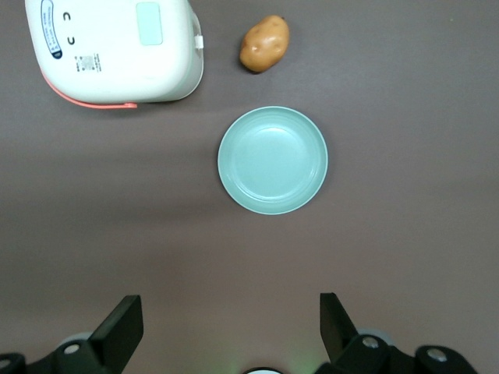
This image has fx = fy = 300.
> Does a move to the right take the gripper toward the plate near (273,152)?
Yes.
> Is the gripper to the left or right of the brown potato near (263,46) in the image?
Left.
